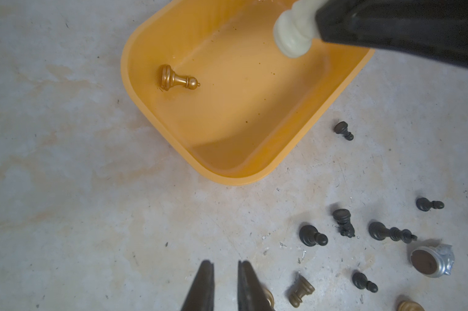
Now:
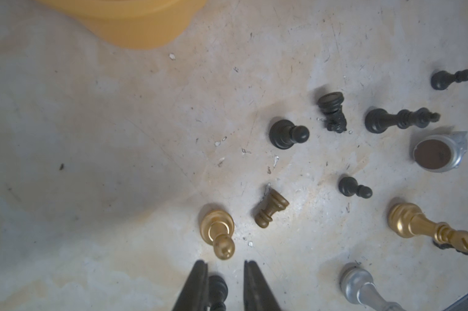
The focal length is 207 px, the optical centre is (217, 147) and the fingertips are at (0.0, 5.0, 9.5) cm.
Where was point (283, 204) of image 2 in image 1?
[310, 289]
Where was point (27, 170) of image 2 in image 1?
[147, 244]
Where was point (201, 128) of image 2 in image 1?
[254, 226]
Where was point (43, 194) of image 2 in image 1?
[152, 262]
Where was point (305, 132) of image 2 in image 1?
[325, 238]
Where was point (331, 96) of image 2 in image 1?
[341, 212]
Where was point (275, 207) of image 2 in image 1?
[304, 291]
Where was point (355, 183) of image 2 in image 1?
[365, 278]
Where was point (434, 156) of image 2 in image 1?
[426, 264]
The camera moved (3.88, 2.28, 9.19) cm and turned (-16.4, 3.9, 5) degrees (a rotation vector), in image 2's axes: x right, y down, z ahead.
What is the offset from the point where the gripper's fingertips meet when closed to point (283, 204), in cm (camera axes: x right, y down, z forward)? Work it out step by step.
Match in image 1: (310, 289)
Lens distortion: small
With the camera's turn undone = (310, 289) rotated by (16.4, -3.9, -5) degrees = (291, 206)
Parallax in x = 291 − 283 = 8 px, too small to triangulate
Estimated depth ≈ 15.0 cm
Right of the camera ≈ 4.8 cm
Down from the camera ≈ 3.9 cm
From the fingertips = (right, down, depth) − fingertips = (4.8, 3.9, 15.0) − (0.0, 5.0, 9.5) = (4.8, -1.1, 5.5) cm
If I closed now, would that point be between the fingertips? no
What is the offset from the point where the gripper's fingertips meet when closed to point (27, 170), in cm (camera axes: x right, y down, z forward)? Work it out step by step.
Match in image 1: (147, 244)
Lens distortion: small
With the camera's turn undone = (147, 244) rotated by (16.4, -3.9, -5) degrees = (144, 186)
Parallax in x = 144 − 27 = 117 px
Pixels from centre = 144 − 217 = -73 px
Depth = (focal length × move right − pixels from centre × move ahead) / parallax = (207 × 3.88 − (-73) × 9.19) / 117 = (803.16 − (-670.87)) / 117 = 1474.03 / 117 = 12.6 cm
Right of the camera = (x − centre x) × depth / focal length = (27 − 217) × 12.6 / 207 = -11.6 cm
Down from the camera = (y − centre y) × depth / focal length = (170 − 147) × 12.6 / 207 = 1.4 cm
From the fingertips = (right, down, depth) − fingertips = (-11.6, 1.4, 12.6) − (0.0, 5.0, 9.5) = (-11.6, -3.6, 3.1) cm
If I closed now, would that point be between the fingertips? no
